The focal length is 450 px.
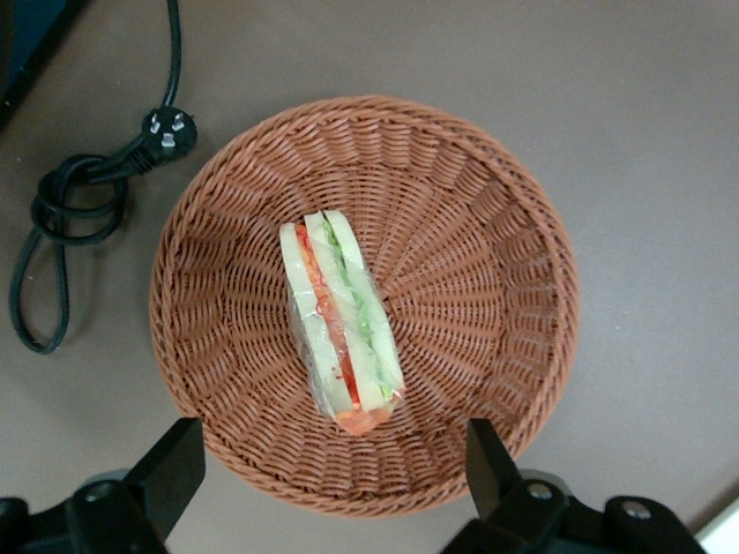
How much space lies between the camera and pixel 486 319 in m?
0.342

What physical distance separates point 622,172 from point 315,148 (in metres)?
0.233

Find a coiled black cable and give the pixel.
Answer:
(69, 208)

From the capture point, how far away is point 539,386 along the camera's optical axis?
0.307 m

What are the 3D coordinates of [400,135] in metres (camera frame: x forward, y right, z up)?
(0.298, 0.018, 0.098)

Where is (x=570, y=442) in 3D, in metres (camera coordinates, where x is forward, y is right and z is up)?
(0.372, 0.166, -0.133)

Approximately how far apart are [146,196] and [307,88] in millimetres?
152

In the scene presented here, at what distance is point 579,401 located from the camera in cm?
36.7

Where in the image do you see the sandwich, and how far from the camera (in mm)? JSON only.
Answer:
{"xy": [342, 329], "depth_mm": 259}

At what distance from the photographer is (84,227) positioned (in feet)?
1.156

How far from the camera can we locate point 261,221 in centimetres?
33.8

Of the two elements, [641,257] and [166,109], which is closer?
[166,109]

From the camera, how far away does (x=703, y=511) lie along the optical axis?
1.241ft

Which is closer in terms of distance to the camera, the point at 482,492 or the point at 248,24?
the point at 482,492

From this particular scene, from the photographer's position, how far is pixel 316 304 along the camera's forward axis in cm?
27.2

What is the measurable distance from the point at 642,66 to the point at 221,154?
311 millimetres

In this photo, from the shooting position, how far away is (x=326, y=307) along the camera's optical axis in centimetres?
26.9

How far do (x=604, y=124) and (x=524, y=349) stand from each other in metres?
0.181

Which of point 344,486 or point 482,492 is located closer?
point 482,492
